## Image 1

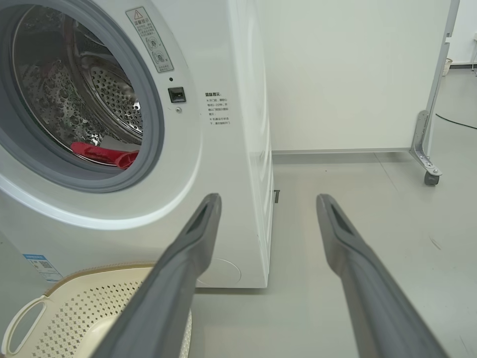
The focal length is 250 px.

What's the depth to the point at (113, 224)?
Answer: That's 0.490m.
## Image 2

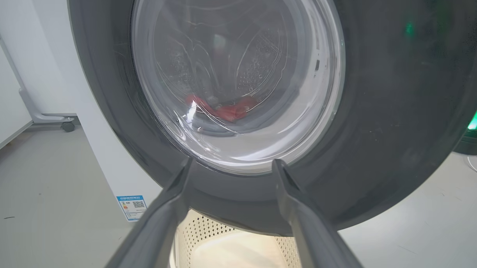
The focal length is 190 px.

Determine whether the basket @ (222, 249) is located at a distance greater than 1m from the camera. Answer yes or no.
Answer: no
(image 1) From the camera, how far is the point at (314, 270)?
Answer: The point at (314, 270) sits about 0.588m away.
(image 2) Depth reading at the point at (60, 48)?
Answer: The camera is 0.277m from the point at (60, 48).
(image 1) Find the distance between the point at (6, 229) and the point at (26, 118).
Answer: I'd say 0.248m.
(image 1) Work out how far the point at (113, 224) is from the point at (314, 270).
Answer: It comes to 0.460m.
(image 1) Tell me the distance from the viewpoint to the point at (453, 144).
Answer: The point at (453, 144) sits about 1.026m away.
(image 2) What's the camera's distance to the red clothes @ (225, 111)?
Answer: That's 0.433m.
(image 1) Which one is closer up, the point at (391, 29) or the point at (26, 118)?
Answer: The point at (26, 118), it seems.
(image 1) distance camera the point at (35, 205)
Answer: 0.487m from the camera.
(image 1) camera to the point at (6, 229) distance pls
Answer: Roughly 0.533m.
